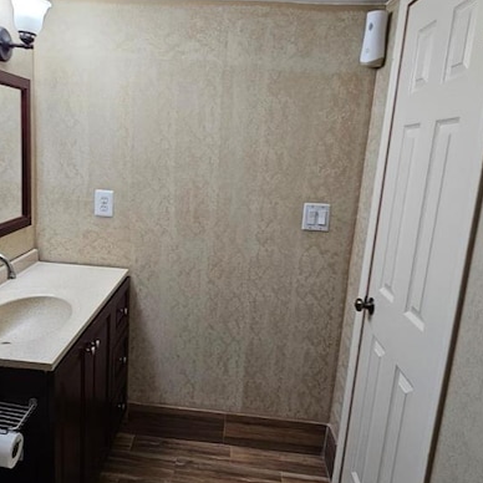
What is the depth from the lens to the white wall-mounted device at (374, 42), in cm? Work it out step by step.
Opposite edges: (379, 9), (370, 67)
True size parallel to the image plane: about 26.3 cm
Apparent size = sqrt((379 - 370)^2 + (67 - 9)^2) = 59 px
Focal length: about 410 px
Depth = focal length * true size / apparent size = 410 * 26.3 / 59 = 182.8 cm
